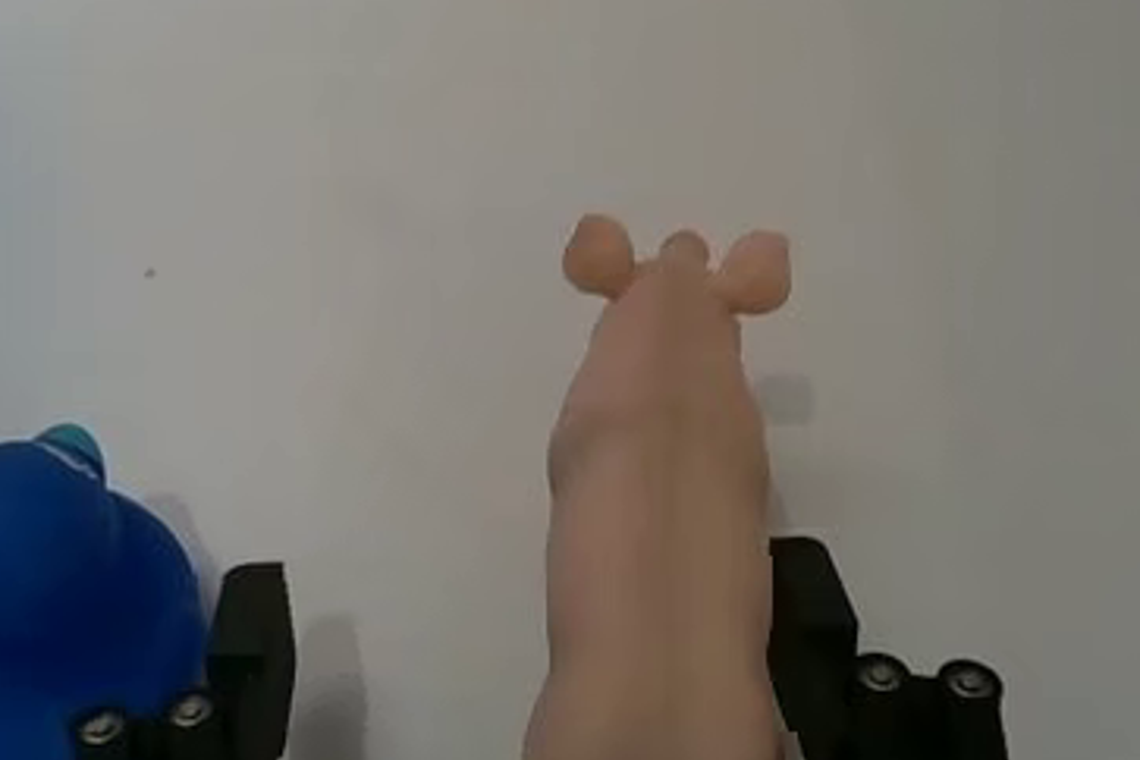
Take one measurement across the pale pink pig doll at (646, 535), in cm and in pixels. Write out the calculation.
Actual size ≈ 2.8 cm
Opposite edges: (549, 528), (766, 545)
Apparent size = √((766 - 549)² + (545 - 528)²) = 218 px
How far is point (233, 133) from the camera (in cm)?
24.7
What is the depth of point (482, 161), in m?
0.240
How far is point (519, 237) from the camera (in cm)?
23.1
